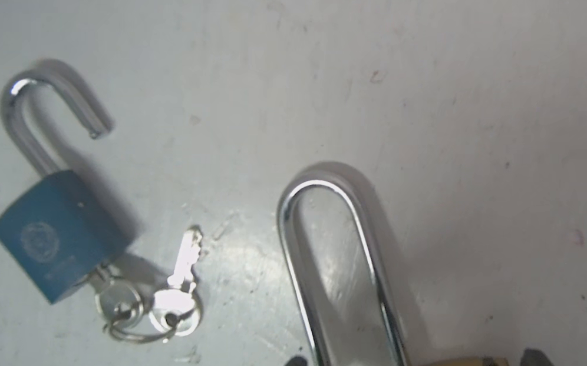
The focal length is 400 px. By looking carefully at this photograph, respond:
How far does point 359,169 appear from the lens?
0.094m

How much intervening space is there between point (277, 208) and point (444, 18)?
0.193 feet

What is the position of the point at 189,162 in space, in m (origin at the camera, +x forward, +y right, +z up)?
(0.112, -0.024, 0.005)

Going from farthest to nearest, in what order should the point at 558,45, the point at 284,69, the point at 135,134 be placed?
the point at 135,134, the point at 284,69, the point at 558,45

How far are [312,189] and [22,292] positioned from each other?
0.097 metres

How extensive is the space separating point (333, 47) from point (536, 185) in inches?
2.14

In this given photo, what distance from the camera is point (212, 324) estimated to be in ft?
0.398

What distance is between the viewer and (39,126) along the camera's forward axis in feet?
0.418

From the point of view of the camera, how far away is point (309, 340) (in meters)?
0.108

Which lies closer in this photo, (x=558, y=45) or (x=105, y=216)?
(x=558, y=45)

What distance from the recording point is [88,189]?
123 millimetres

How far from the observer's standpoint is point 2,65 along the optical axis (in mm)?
127

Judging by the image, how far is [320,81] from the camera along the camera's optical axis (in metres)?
0.093

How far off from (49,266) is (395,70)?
101 millimetres

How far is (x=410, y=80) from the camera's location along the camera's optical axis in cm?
8.4

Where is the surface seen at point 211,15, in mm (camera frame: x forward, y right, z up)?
(100, -17, 37)

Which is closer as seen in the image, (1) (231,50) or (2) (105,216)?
(1) (231,50)
